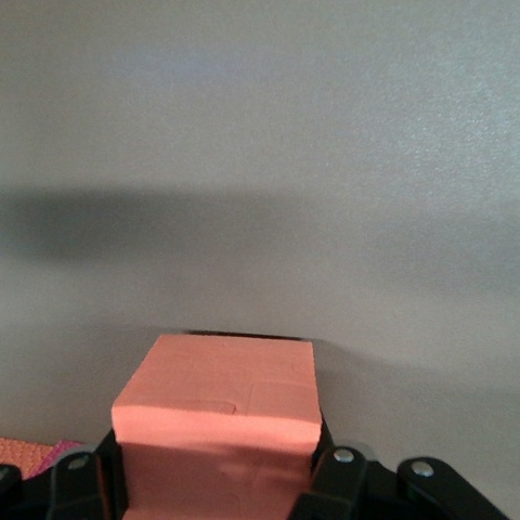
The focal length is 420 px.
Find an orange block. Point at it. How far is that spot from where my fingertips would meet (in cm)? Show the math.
Where the fingertips would meet: at (224, 414), depth ≈ 16.4 cm
Orange block: at (217, 416), depth ≈ 11.6 cm
Forward = object depth − fingertip depth = 11.6 − 16.4 = -4.8 cm
Right of the fingertips ≈ 0.1 cm
Down from the fingertips ≈ -1.7 cm
Distance = √(forward² + right² + down²) = √((-4.8)² + 0.1² + (-1.7)²) = 5.1 cm
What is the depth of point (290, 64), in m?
0.158
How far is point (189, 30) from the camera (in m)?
0.161
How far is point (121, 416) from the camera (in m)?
0.119
